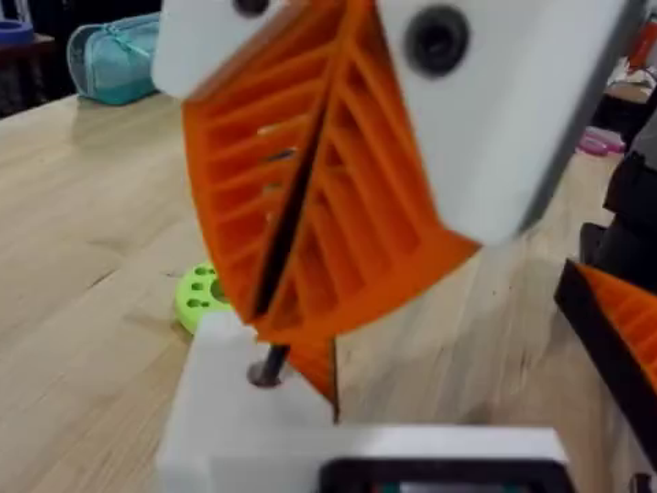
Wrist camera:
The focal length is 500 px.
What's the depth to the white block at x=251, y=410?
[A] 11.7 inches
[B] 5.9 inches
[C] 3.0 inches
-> B
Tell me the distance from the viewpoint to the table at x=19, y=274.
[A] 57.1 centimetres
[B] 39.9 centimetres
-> B
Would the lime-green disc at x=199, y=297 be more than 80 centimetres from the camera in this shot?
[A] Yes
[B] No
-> B
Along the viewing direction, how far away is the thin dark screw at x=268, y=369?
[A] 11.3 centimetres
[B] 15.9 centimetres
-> B
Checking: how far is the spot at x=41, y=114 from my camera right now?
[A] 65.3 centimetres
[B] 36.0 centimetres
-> A
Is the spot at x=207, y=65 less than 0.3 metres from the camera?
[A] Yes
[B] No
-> A
